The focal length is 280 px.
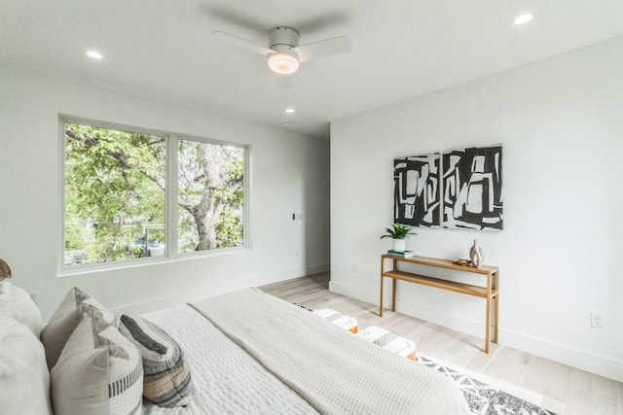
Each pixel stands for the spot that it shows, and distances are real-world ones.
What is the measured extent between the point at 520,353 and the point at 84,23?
4342mm

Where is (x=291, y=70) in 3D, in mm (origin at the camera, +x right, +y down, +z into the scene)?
(-147, -1010, 2047)

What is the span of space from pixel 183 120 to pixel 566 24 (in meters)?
3.85

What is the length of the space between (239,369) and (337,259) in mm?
2966

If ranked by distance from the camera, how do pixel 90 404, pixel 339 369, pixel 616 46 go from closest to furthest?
pixel 90 404
pixel 339 369
pixel 616 46

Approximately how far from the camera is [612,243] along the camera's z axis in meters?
2.13

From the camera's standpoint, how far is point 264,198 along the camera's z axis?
4504 mm

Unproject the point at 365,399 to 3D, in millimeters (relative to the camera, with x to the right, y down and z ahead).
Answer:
(208, 743, 1072)

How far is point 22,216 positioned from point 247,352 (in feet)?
9.04

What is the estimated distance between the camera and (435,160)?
3.09 metres

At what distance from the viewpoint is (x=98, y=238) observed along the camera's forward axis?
10.4 feet

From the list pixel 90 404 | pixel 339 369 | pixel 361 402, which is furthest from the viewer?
pixel 339 369

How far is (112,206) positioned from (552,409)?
4348 mm

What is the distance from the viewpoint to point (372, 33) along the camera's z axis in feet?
6.77

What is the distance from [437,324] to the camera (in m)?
3.05

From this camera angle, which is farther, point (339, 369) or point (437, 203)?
point (437, 203)

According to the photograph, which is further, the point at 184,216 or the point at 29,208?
the point at 184,216

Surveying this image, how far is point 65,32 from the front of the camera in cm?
203

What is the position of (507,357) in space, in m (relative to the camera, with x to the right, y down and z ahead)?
(1.71, 1.30, 2.42)

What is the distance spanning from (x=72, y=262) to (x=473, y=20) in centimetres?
431

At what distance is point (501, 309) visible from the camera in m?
2.66

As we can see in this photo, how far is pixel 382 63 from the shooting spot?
2492mm

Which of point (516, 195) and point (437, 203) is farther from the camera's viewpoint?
point (437, 203)
